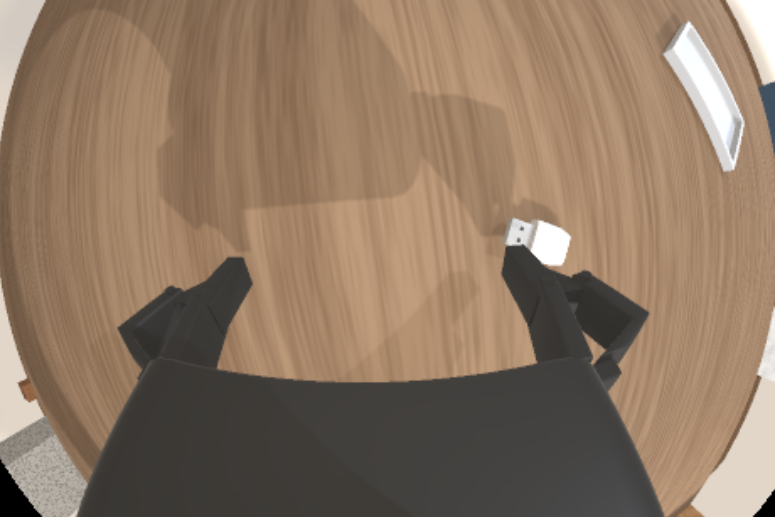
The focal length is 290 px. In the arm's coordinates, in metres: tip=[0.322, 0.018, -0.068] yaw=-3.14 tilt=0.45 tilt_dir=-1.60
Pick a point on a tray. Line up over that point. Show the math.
Tray: at (698, 96)
Where the gripper would land: (373, 263)
Gap right in the picture ~ 0.254 m
Gap up in the picture ~ 0.105 m
Picture right, in the arm's axes = (cos(yaw), sin(yaw)) = (cos(-3.14), sin(-3.14)) = (-1.000, -0.002)
Picture up, in the arm's axes = (-sin(yaw), cos(yaw)) = (0.002, -1.000)
Move = gap right * picture right + gap up * picture up = 0.254 * (-1.000, -0.002) + 0.105 * (0.002, -1.000) = (-0.254, -0.106) m
New position = tip + move = (0.322, 0.018) + (-0.254, -0.106) = (0.068, -0.088) m
Length of the move = sqrt((-0.254)**2 + (-0.106)**2) = 0.275 m
Lined up before the move (within 0.02 m)? 0.275 >= 0.02, so no
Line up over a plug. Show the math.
Plug: at (538, 239)
Where the gripper would land: (373, 263)
Gap right in the picture ~ 0.073 m
Gap up in the picture ~ 0.007 m
Picture right, in the arm's axes = (cos(yaw), sin(yaw)) = (cos(-3.14), sin(-3.14)) = (-1.000, -0.002)
Picture up, in the arm's axes = (-sin(yaw), cos(yaw)) = (0.002, -1.000)
Move = gap right * picture right + gap up * picture up = 0.073 * (-1.000, -0.002) + 0.007 * (0.002, -1.000) = (-0.073, -0.007) m
New position = tip + move = (0.322, 0.018) + (-0.073, -0.007) = (0.249, 0.011) m
Length of the move = sqrt((-0.073)**2 + (-0.007)**2) = 0.073 m
Lined up before the move (within 0.02 m)? 0.073 >= 0.02, so no
